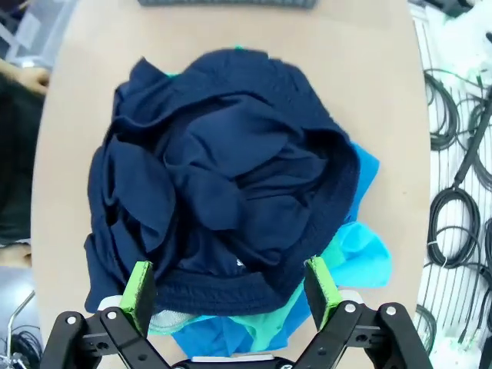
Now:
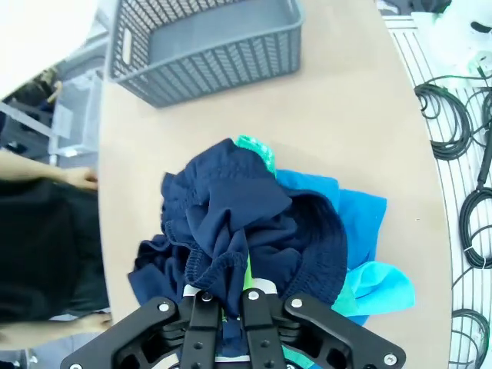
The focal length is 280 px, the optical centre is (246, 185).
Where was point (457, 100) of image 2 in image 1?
[450, 98]
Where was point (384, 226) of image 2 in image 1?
[369, 191]
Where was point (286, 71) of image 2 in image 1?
[299, 4]
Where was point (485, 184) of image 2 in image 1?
[460, 185]
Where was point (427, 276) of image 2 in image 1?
[401, 256]
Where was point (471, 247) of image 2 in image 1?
[436, 242]
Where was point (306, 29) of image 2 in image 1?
out of view
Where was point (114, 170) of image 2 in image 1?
[73, 65]
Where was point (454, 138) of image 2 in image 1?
[440, 132]
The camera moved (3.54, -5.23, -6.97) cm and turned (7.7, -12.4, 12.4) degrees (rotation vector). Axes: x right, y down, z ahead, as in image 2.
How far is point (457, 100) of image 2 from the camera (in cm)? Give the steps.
Match in image 1: (450, 98)
Lens distortion: too large to triangulate
Estimated depth ~ 49.2 cm
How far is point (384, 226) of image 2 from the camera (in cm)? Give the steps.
Match in image 1: (369, 191)
Lens distortion: too large to triangulate
Estimated depth ~ 37.8 cm
